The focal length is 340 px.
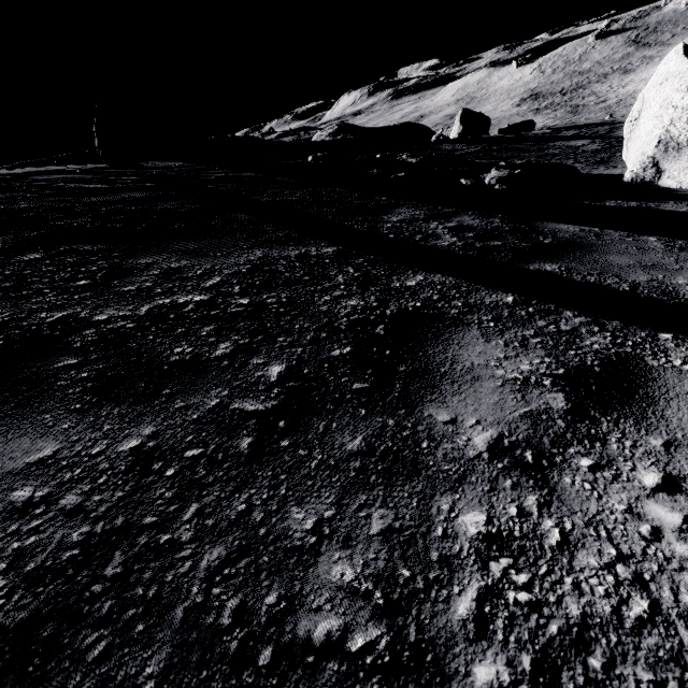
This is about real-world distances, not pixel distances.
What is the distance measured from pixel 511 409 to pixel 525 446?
22cm

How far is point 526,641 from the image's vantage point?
0.82m

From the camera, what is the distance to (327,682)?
2.48 ft

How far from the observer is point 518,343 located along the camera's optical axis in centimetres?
201

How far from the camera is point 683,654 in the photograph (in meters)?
0.78

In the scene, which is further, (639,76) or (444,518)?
(639,76)

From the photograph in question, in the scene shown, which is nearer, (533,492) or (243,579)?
(243,579)

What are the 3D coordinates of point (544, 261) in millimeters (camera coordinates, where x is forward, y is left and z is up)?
(3322, -1936, 794)

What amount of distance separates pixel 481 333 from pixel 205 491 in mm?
1711

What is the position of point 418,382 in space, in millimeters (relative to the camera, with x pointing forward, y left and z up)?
(1690, -367, -188)

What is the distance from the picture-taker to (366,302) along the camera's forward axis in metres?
2.47

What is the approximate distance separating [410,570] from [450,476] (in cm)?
37

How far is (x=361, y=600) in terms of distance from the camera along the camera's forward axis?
89 cm

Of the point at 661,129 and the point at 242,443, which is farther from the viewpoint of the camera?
the point at 661,129

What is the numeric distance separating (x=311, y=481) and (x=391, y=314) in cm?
139

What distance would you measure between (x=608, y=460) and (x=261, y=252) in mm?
3060

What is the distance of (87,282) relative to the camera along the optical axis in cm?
255

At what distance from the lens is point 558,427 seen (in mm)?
1432

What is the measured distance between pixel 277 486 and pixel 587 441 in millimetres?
1202

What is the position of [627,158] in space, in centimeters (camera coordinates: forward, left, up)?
(886, -730, 478)

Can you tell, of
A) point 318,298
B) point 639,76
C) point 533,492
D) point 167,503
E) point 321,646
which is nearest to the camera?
point 321,646

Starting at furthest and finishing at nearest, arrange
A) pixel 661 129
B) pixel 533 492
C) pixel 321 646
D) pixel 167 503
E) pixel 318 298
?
pixel 661 129, pixel 318 298, pixel 533 492, pixel 167 503, pixel 321 646

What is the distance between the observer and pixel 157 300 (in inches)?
92.0
